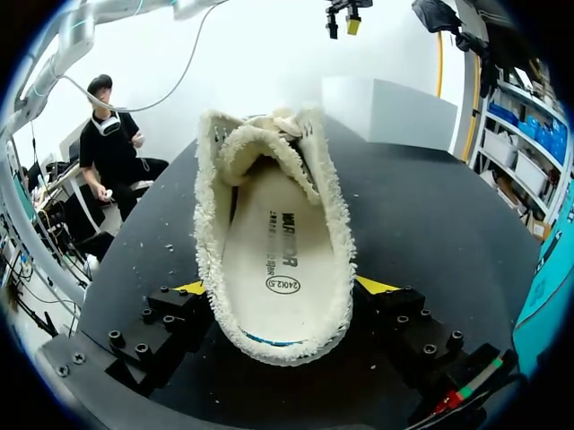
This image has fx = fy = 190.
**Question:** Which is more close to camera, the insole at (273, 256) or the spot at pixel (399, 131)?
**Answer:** The insole at (273, 256) is the nearer one.

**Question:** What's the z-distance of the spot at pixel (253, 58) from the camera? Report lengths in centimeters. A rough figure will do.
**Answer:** Maybe 98 cm.

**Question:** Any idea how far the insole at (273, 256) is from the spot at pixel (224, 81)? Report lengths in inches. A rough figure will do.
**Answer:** Roughly 57 in.

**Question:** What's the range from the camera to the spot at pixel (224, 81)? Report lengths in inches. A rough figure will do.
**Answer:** The depth is 42 in.

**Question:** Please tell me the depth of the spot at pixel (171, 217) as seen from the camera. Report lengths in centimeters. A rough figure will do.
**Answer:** The spot at pixel (171, 217) sits about 18 cm away.

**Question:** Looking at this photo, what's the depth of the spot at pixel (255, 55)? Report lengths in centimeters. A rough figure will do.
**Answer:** Looks like 97 cm.

